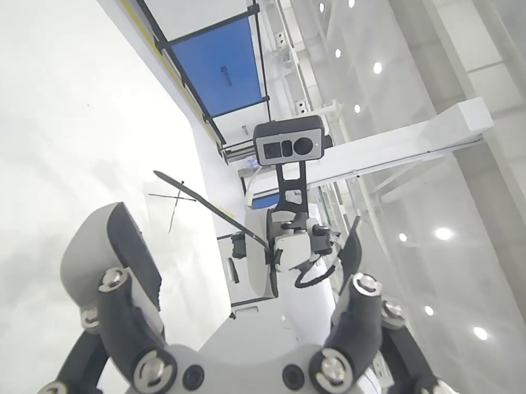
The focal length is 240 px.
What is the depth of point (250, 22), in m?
2.183
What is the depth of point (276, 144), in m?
0.222
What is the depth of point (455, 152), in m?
3.249
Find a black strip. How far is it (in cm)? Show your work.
Location: (253, 9)
Edge pixels: (170, 45), (258, 7)
Size in the image = √((258 − 170)² + (45 − 7)²) = 96 px
Actual size ≈ 88.4 cm
Depth = focal length × actual size ÷ size in the image = 240 × 88.4 ÷ 96 = 221.0 cm
